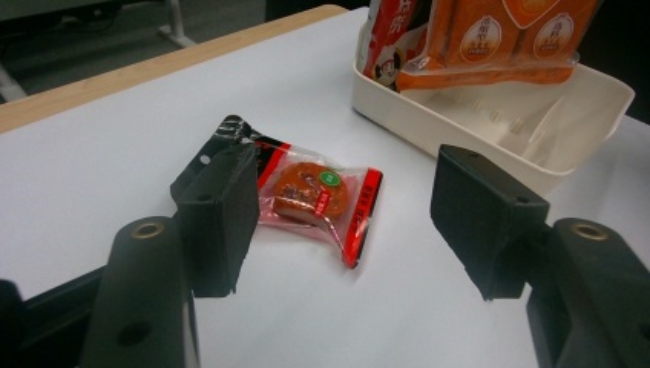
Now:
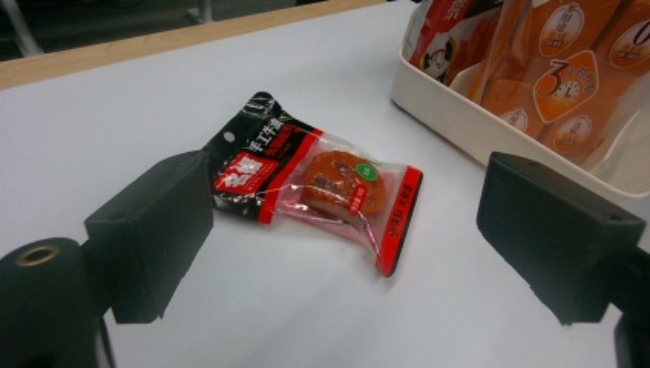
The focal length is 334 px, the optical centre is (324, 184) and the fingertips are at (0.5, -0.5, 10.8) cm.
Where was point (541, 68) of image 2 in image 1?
[473, 72]
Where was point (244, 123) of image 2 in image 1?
[218, 145]
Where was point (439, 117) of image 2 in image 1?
[395, 120]
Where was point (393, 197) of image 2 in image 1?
[355, 198]
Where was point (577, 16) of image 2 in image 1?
[494, 26]
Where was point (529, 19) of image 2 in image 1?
[451, 33]
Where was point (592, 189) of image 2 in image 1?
[516, 173]
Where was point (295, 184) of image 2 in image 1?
[266, 197]
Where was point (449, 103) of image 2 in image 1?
[402, 107]
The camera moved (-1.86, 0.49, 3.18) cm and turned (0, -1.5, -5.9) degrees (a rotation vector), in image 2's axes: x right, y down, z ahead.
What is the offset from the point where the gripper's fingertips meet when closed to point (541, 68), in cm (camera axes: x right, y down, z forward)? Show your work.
In image 1: (473, 72)
Lens distortion: small
Corrected for the turn = (473, 72) rotated by (0, 1.5, 5.9) degrees = (495, 87)
Disparity in x = 495 - 541 = -46 px
Pixels from centre = 495 - 324 = 171 px
Depth = (focal length * move right - pixels from centre * move ahead) / disparity = (334 * (-1.86) - 171 * 3.18) / (-46) = (-621.24 - 543.78) / (-46) = -1165.02 / (-46) = 25.3 cm
Right of the camera ~ 16.7 cm
Down from the camera ~ -8.9 cm
From the fingertips = (right, down, depth) - fingertips = (16.7, -8.9, 25.3) - (0.5, -0.5, 10.8) = (16.2, -8.4, 14.5) cm
Between the fingers? no
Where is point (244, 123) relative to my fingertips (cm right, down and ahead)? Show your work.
In image 1: (218, 145)
Lens distortion: small
Corrected for the turn = (218, 145) rotated by (0, 1.5, 5.9) degrees = (232, 135)
Disparity in x = 232 - 244 = -12 px
Pixels from centre = 232 - 324 = -92 px
Depth = (focal length * move right - pixels from centre * move ahead) / disparity = (334 * (-1.86) - (-92) * 3.18) / (-12) = (-621.24 - (-292.56)) / (-12) = -328.68 / (-12) = 27.4 cm
Right of the camera = (x - centre x) * depth / focal length = (244 - 324) * 27.4 / 334 = -6.6 cm
Down from the camera = (y - centre y) * depth / focal length = (123 - 184) * 27.4 / 334 = -5.0 cm
From the fingertips = (right, down, depth) - fingertips = (-6.6, -5.0, 27.4) - (0.5, -0.5, 10.8) = (-7.1, -4.5, 16.6) cm
Between the fingers? no
